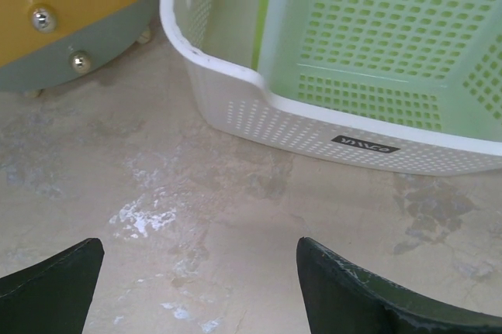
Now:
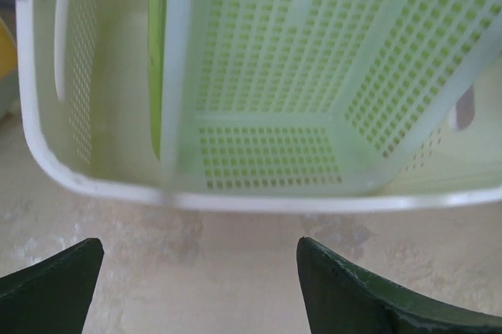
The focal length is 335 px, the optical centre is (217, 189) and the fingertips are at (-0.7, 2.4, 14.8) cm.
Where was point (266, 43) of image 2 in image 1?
out of view
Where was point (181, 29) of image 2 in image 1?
out of view
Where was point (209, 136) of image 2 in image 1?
[308, 83]
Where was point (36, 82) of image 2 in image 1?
out of view
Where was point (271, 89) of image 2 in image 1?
[380, 44]
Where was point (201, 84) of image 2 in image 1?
[308, 30]
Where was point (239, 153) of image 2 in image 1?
[334, 102]
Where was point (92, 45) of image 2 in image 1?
out of view
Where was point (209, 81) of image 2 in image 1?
[317, 27]
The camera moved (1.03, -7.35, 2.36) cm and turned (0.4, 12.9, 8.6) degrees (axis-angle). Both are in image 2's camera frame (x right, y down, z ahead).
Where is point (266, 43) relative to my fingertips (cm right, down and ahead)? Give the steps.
Same point in image 1: out of view, so can't triangulate
Estimated depth ≈ 32.8 cm
Right of the camera ≈ 4.9 cm
Down from the camera ≈ -14.5 cm
From the fingertips = (right, down, depth) - fingertips = (4.9, -14.5, 32.8) - (-0.7, 2.4, 14.8) = (5.6, -16.9, 18.0) cm
Between the fingers? no
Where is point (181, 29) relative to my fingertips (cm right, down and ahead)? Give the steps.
Same point in image 1: out of view, so can't triangulate
Estimated depth ≈ 22.6 cm
Right of the camera = (x - centre x) * depth / focal length = (181 - 217) * 22.6 / 335 = -2.4 cm
Down from the camera = (y - centre y) * depth / focal length = (29 - 189) * 22.6 / 335 = -10.8 cm
From the fingertips = (right, down, depth) - fingertips = (-2.4, -10.8, 22.6) - (-0.7, 2.4, 14.8) = (-1.7, -13.2, 7.8) cm
Between the fingers? no
